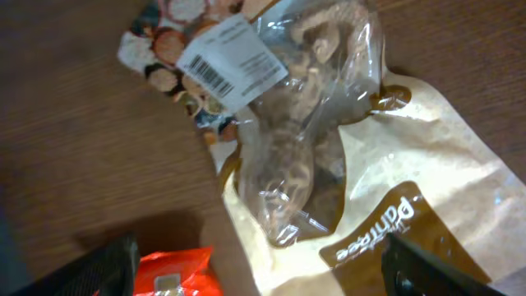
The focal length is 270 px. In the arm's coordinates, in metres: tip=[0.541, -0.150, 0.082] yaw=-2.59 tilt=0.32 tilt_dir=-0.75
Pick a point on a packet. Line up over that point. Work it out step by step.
Packet: pixel (358, 163)
Where the gripper would land: (268, 205)
Offset right in the picture ≈ 0.048 m
Offset up in the picture ≈ 0.020 m
Picture right, in the arm's axes = (cos(yaw), sin(yaw)) = (cos(-2.59), sin(-2.59)) = (-0.852, -0.524)
Picture up, in the arm's axes = (-sin(yaw), cos(yaw)) = (0.524, -0.852)
Move = offset right * picture right + offset up * picture up = 0.048 * (-0.852, -0.524) + 0.020 * (0.524, -0.852) = (-0.030, -0.042) m
New position = tip + move = (0.541, -0.150) + (-0.030, -0.042) = (0.511, -0.192) m
Distance to move = sqrt((-0.030)^2 + (-0.042)^2) = 0.052 m
Lined up already (within 0.02 m)? 0.052 >= 0.02, so no
